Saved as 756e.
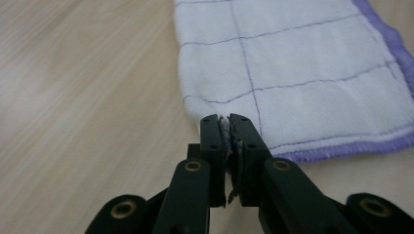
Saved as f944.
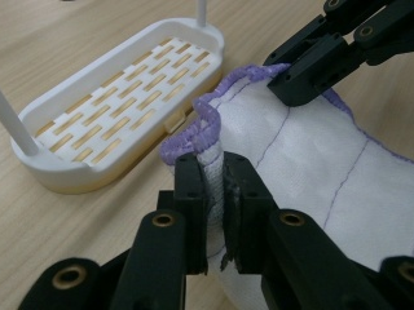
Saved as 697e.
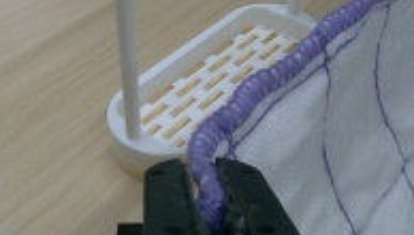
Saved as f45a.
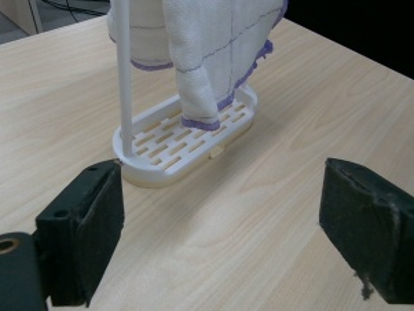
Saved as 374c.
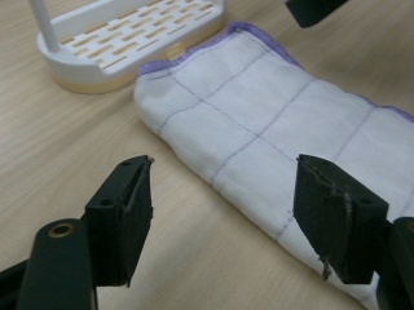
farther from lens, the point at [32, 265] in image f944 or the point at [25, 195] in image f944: the point at [25, 195] in image f944
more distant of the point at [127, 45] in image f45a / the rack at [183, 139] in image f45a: the rack at [183, 139] in image f45a
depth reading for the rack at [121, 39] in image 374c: 8.4 in
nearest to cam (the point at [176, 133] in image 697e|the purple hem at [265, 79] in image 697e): the purple hem at [265, 79] in image 697e
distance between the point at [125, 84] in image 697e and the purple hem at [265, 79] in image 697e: 3.5 in
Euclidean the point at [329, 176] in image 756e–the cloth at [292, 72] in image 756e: 2.7 in
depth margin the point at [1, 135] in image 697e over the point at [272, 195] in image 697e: 7.2 in
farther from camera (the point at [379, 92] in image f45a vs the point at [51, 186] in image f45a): the point at [379, 92] in image f45a
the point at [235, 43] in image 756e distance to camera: 6.3 in
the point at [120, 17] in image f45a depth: 6.1 in
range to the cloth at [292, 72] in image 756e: 5.6 in
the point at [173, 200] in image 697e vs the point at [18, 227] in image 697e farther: the point at [18, 227] in image 697e
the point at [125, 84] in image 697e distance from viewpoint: 8.5 in
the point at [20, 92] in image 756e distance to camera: 6.3 in
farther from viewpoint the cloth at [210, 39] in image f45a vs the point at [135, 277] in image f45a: the point at [135, 277] in image f45a
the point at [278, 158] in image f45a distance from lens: 11.8 in
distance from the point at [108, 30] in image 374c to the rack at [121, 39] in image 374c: 0.7 in
